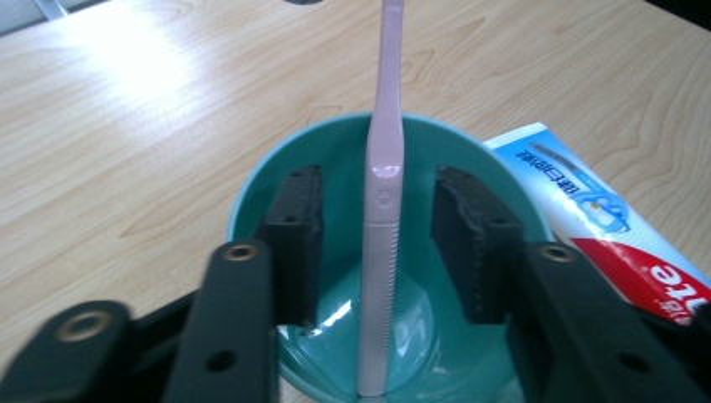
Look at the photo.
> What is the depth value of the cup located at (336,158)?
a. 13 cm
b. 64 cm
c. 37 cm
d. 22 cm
a
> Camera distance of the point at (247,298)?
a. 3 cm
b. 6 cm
b
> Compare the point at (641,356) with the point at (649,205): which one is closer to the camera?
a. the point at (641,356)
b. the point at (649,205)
a
